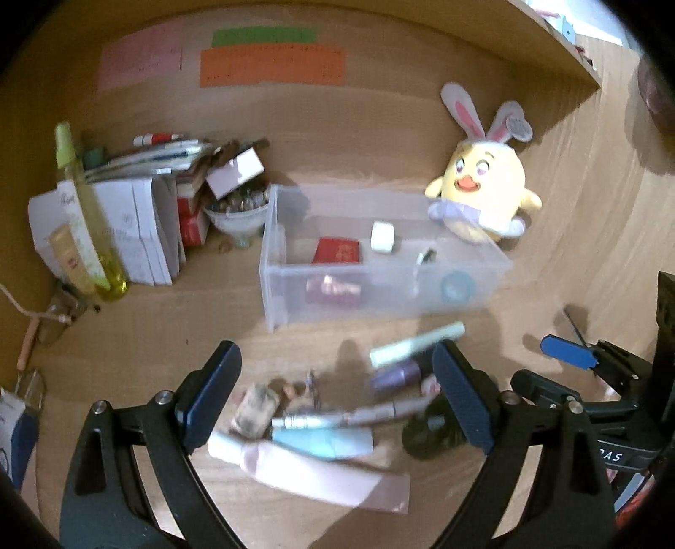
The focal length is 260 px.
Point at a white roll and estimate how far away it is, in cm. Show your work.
Pixel: (382, 237)
Endpoints: (381, 253), (385, 222)
Apparent size = sqrt((385 - 381)^2 + (253 - 222)^2) = 31 px
Actual size ≈ 4.1 cm
Distance from the camera = focal length * actual size / apparent size = 260 * 4.1 / 31 = 34.4 cm
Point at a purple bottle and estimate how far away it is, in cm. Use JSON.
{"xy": [396, 376], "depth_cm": 19.4}
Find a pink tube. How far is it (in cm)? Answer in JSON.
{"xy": [316, 468], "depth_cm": 13.7}
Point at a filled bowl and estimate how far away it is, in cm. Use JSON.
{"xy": [236, 215], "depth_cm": 29.7}
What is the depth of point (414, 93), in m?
0.335
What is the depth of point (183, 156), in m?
0.225
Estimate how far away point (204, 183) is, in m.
0.300
